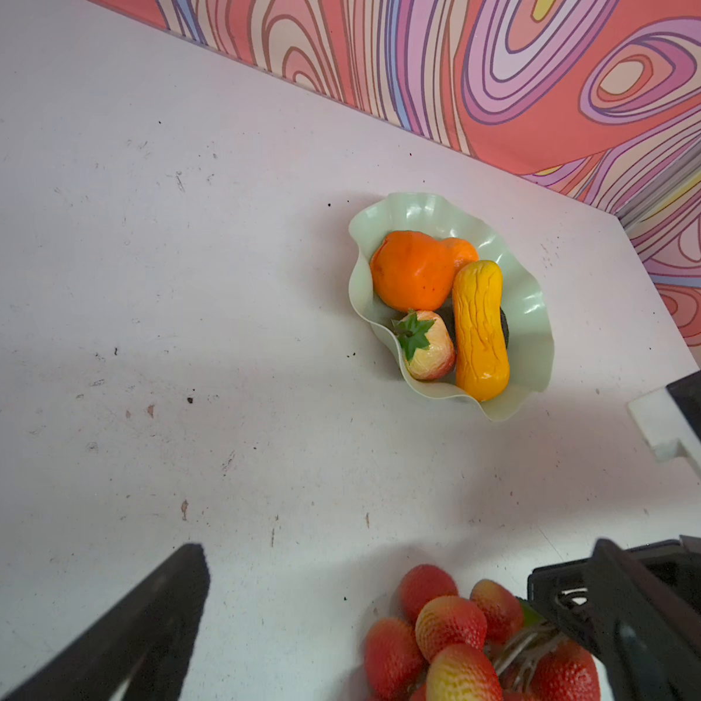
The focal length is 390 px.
(1) What's the long yellow fruit's width? No need to be exact.
Solution: 4 cm
(2) Locate a red-yellow fruit and estimate the distance from the camera (centimetres).
Solution: <428, 346>, 33 cm
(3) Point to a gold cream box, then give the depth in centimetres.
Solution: There isn't a gold cream box in this view.
